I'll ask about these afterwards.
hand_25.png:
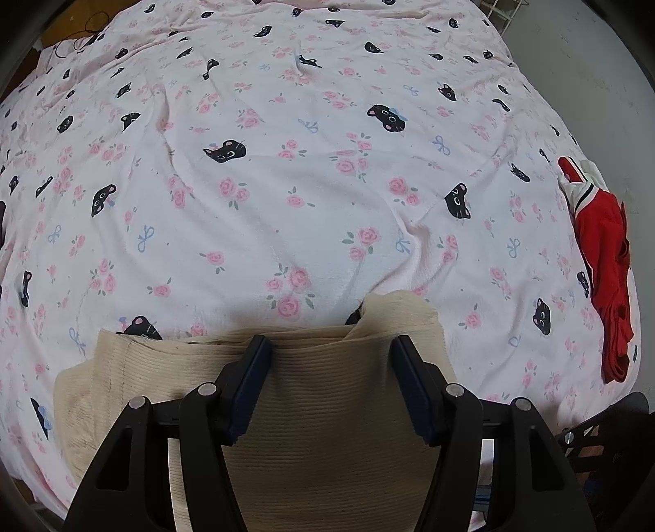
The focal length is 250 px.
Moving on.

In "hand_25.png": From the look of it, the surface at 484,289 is 5.6 in from the camera.
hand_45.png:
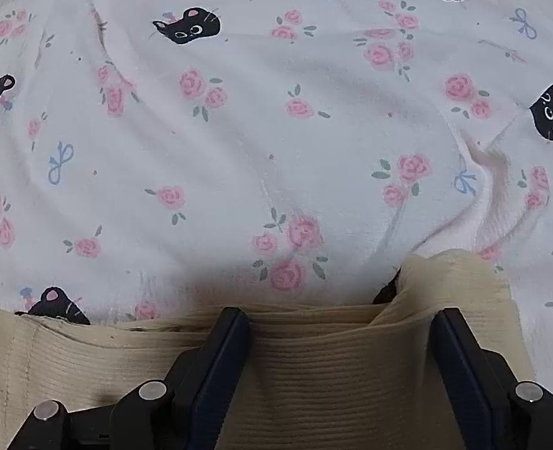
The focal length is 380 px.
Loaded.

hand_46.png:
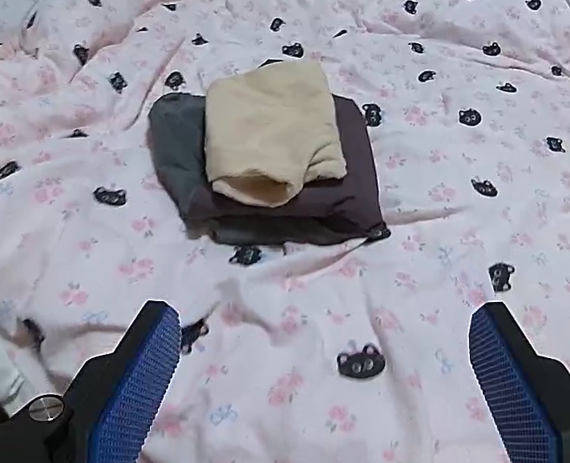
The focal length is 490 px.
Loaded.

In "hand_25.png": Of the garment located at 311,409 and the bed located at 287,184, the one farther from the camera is the bed.
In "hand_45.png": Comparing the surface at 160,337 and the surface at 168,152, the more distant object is the surface at 168,152.
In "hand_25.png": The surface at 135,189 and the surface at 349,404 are 7.9 in apart.
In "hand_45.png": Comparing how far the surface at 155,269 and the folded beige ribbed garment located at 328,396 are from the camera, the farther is the surface at 155,269.
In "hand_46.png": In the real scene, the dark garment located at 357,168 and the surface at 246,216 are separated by 4.1 in, point to point.
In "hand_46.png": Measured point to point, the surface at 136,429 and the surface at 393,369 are 9.9 in apart.
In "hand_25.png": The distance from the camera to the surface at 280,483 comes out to 3.2 in.
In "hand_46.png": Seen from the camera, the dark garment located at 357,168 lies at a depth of 16.7 in.
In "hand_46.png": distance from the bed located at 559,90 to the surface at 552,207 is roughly 13.8 in
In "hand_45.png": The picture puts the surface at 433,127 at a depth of 5.2 in.
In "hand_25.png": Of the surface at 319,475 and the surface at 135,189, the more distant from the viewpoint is the surface at 135,189.
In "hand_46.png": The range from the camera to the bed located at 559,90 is 27.5 in.
